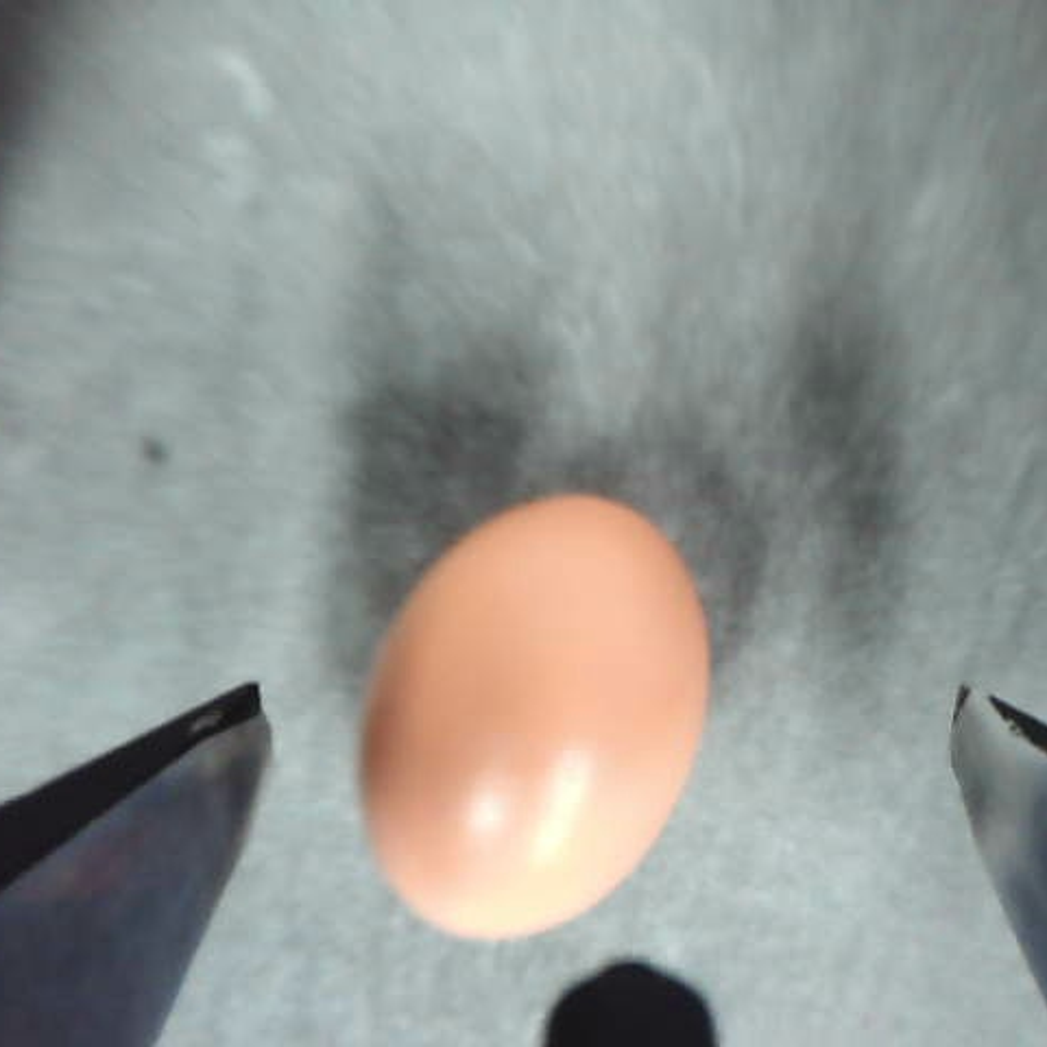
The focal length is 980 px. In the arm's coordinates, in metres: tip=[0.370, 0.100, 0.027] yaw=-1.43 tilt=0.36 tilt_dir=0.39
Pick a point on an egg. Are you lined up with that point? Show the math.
Egg: pixel (537, 712)
Where the gripper would land: (614, 710)
Gap right in the image ≈ -0.008 m
Gap up in the image ≈ 0.003 m
Image right, in the arm's axes = (cos(yaw), sin(yaw)) = (cos(-1.43), sin(-1.43)) = (0.140, -0.990)
Image up, in the arm's axes = (-sin(yaw), cos(yaw)) = (0.990, 0.140)
Move = gap right · image right + gap up · image up = -0.008 · (0.140, -0.990) + 0.003 · (0.990, 0.140) = (0.002, 0.008) m
Target = tip + move = (0.370, 0.100) + (0.002, 0.008) = (0.372, 0.108) m
Distance to move = √(0.002² + 0.008²) = 0.008 m
Lined up (within 0.02 m)? 0.008 < 0.02, so yes
